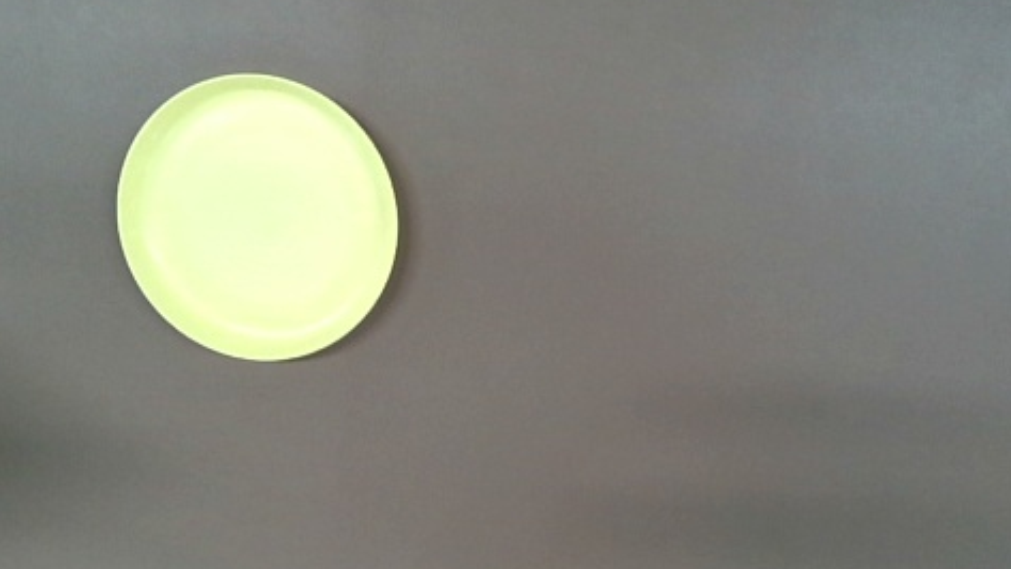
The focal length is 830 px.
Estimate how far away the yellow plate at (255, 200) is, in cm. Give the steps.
True size ≈ 18.6 cm
Edges: (257, 75), (257, 358)
Size in the image = 358 - 75 = 283 px
Distance = focal length × true size / size in the image = 830 × 18.6 / 283 = 54.6 cm
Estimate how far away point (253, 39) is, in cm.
52.8
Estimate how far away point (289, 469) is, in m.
0.604
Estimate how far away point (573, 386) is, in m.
0.584
